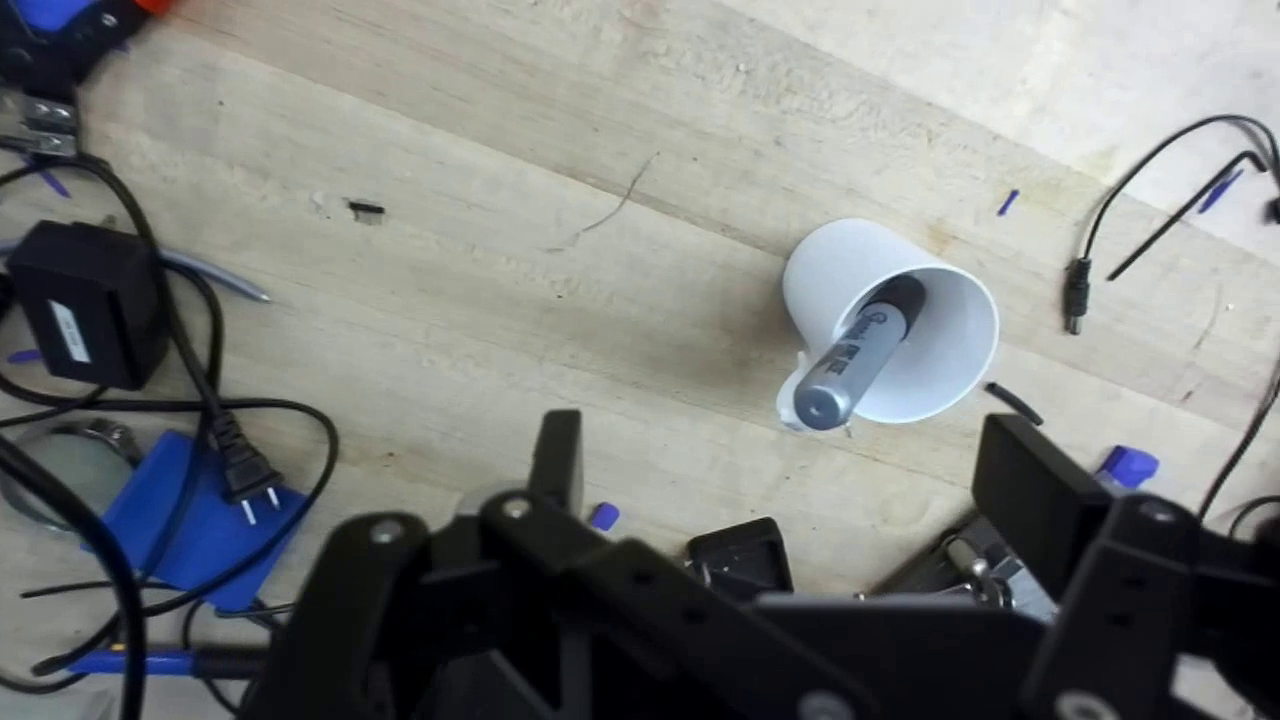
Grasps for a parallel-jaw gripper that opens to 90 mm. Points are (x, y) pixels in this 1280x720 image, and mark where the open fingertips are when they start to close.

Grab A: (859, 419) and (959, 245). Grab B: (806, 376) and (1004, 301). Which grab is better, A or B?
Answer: A

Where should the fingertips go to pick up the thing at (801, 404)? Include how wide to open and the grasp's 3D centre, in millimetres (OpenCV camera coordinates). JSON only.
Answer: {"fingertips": [[854, 424], [960, 245]], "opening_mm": 88, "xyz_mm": [110, -10, 309]}

